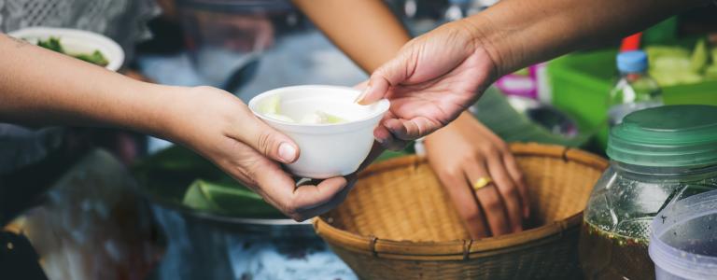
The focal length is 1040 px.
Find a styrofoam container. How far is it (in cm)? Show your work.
Location: (324, 137)
Edges: (251, 100), (371, 147)
Size in the image = √((371 − 251)² + (147 − 100)²) = 129 px
Real size ≈ 11.2 cm
Depth = focal length × real size ÷ size in the image = 1040 × 11.2 ÷ 129 = 90.3 cm
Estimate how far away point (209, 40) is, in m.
1.65
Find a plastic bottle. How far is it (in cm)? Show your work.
Location: (632, 88)
Edges: (621, 121), (641, 50)
Size in the image = √((641 − 621)² + (121 − 50)²) = 74 px
Real size ≈ 9.5 cm
Depth = focal length × real size ÷ size in the image = 1040 × 9.5 ÷ 74 = 133.5 cm
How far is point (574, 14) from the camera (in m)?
0.99
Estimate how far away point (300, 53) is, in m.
1.57
